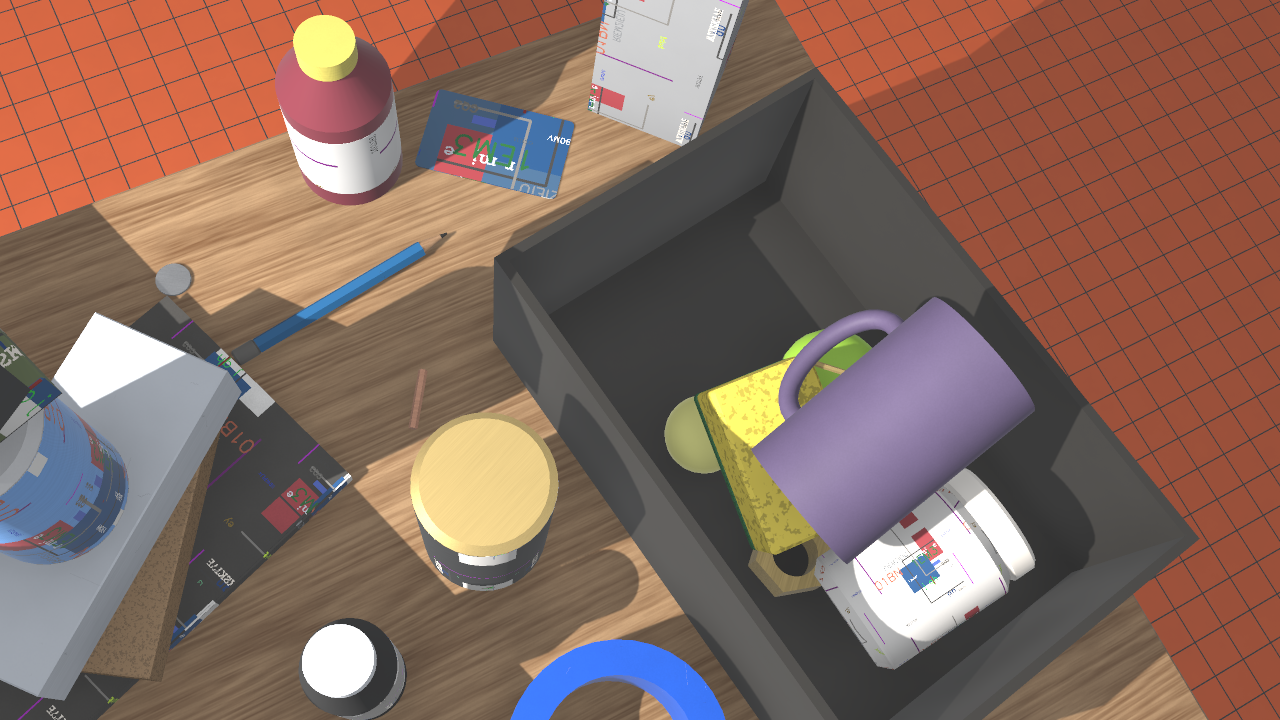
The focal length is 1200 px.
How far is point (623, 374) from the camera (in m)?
0.682
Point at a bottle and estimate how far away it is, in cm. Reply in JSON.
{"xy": [352, 670], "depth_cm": 50.7}
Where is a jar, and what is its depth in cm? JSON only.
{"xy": [928, 571], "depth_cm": 57.9}
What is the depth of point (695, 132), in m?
0.715
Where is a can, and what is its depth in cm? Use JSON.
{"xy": [484, 499], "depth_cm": 53.0}
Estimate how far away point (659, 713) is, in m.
0.628
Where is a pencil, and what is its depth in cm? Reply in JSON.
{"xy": [333, 300], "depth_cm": 66.9}
